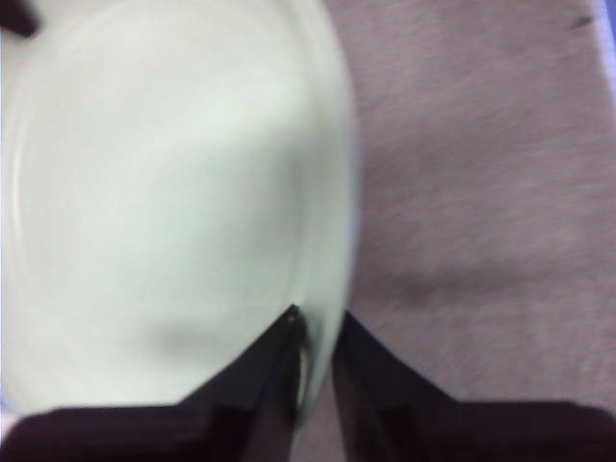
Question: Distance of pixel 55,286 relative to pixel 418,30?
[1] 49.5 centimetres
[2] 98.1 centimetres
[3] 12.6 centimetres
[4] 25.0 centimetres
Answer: [4] 25.0 centimetres

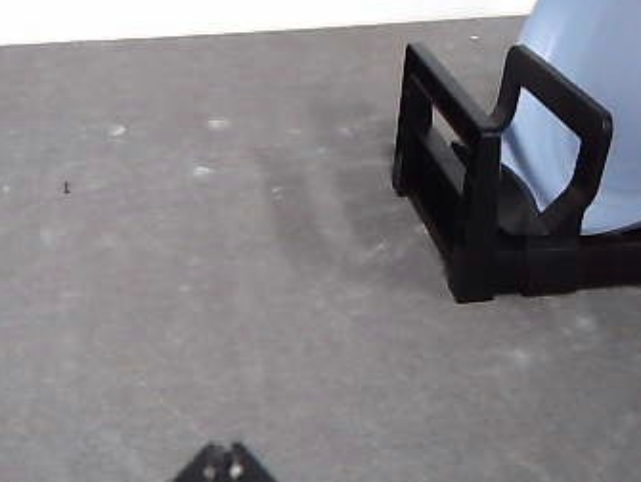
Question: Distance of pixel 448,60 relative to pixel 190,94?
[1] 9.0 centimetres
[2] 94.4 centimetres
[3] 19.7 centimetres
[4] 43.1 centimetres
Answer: [3] 19.7 centimetres

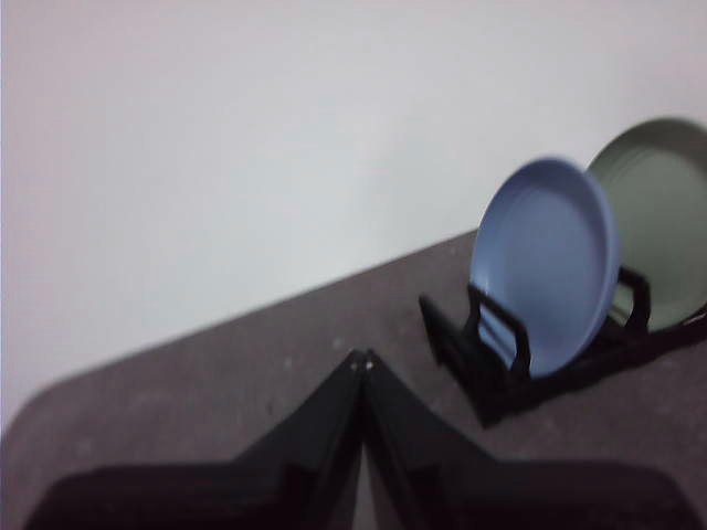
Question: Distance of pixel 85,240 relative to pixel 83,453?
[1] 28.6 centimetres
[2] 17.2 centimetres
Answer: [1] 28.6 centimetres

